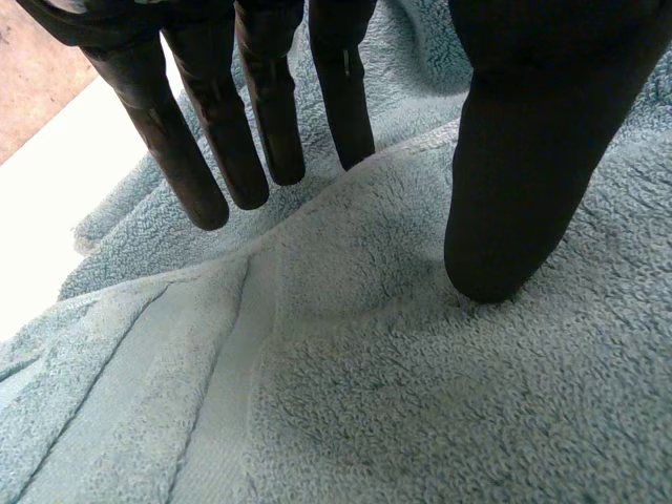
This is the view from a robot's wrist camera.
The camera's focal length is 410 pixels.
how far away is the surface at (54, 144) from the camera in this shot about 0.531 m
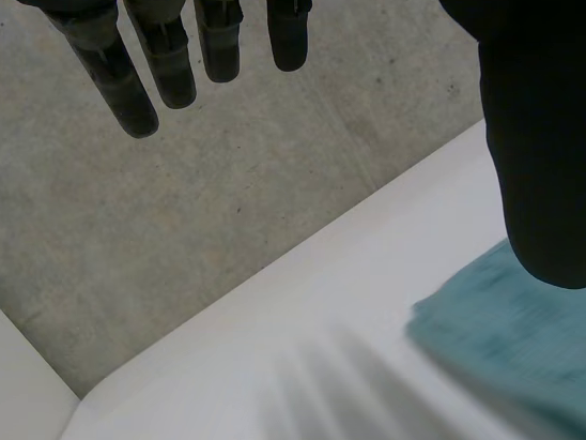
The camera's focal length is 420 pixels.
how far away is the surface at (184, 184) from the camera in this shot about 0.642 m
